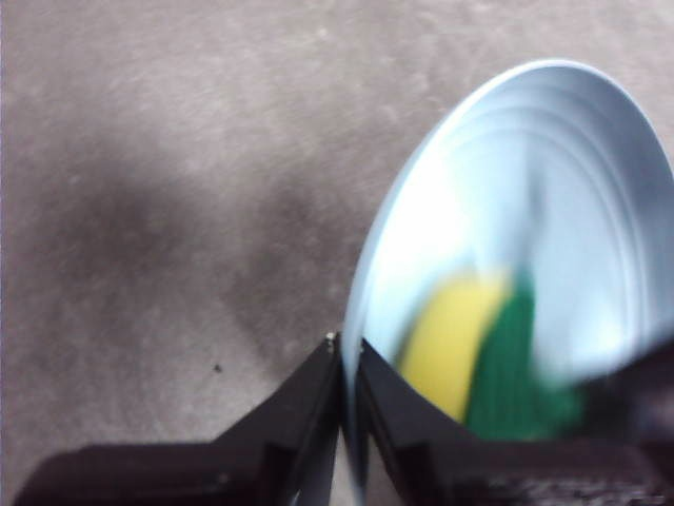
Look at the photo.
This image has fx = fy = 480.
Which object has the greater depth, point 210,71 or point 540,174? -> Point 210,71.
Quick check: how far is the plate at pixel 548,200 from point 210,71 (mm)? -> 200 mm.
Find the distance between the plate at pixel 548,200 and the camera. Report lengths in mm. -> 189 mm.
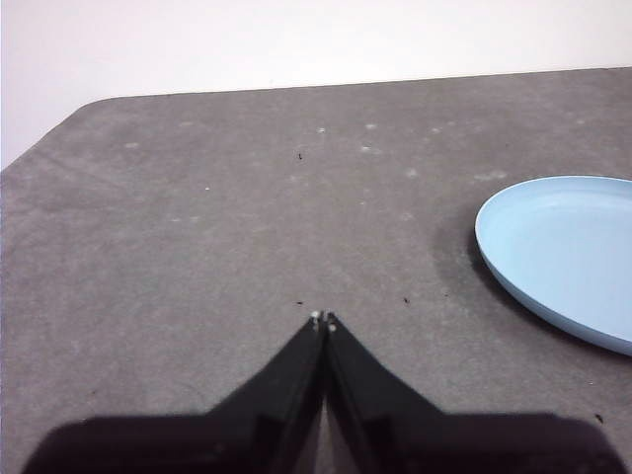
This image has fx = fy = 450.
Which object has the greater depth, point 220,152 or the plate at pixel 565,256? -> Point 220,152.
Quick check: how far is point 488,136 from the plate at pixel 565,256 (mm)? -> 242 mm.
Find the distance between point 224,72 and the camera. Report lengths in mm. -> 713 mm.
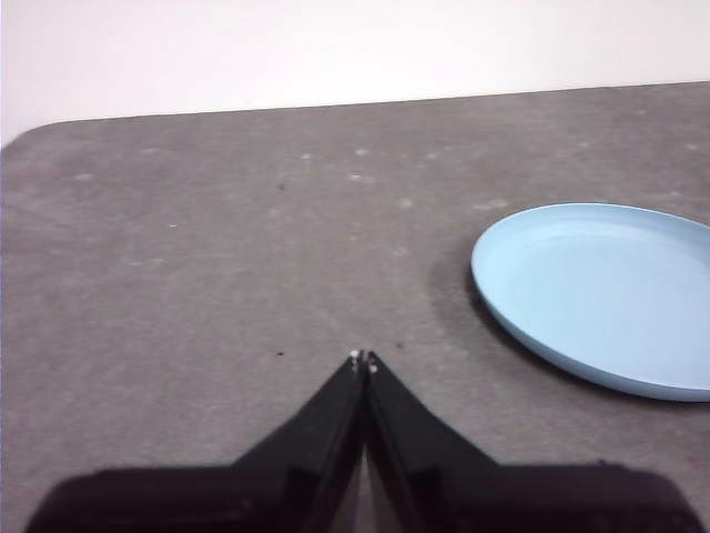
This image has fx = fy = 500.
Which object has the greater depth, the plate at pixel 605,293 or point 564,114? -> Point 564,114.
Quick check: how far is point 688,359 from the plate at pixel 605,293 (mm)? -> 66 mm.
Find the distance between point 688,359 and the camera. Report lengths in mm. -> 289 mm.
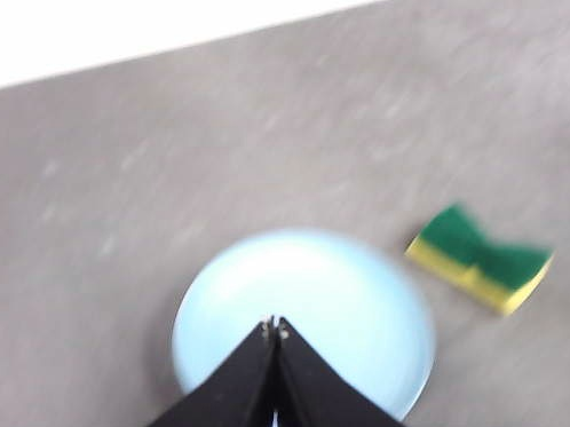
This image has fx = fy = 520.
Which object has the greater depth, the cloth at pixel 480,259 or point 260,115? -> Point 260,115.
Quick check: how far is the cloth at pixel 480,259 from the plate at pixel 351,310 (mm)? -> 123 mm.
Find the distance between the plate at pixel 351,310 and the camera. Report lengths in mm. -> 443 mm.
